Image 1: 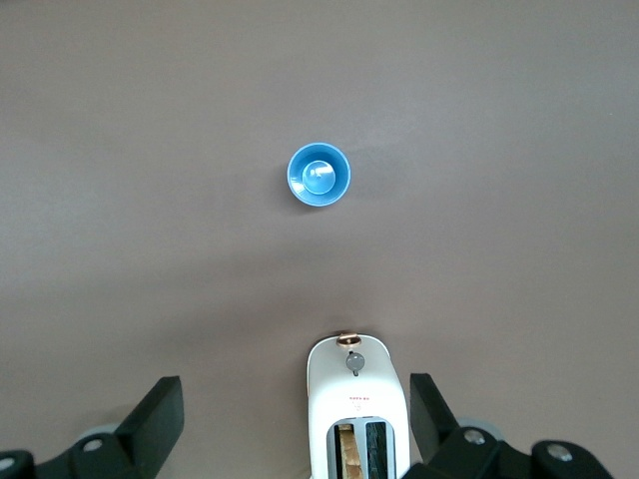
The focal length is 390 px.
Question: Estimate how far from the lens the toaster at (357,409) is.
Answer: 0.483 m

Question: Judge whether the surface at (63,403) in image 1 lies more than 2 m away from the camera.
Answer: No

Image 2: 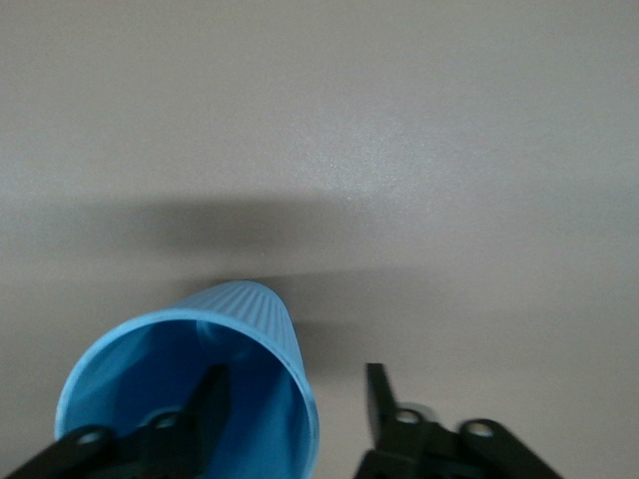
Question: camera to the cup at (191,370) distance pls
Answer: 0.203 m

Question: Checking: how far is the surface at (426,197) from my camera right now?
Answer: 0.219 m

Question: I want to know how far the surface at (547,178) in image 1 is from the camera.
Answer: 0.611 m

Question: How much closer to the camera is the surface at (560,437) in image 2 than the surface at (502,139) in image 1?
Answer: 0.363 m

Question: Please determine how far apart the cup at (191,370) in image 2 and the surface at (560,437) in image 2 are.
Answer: 0.229 m

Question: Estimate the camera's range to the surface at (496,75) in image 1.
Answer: 0.590 m

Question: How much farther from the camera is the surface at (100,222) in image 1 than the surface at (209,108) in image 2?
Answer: 0.414 m

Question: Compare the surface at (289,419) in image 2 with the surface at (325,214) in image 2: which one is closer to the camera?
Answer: The surface at (289,419) in image 2

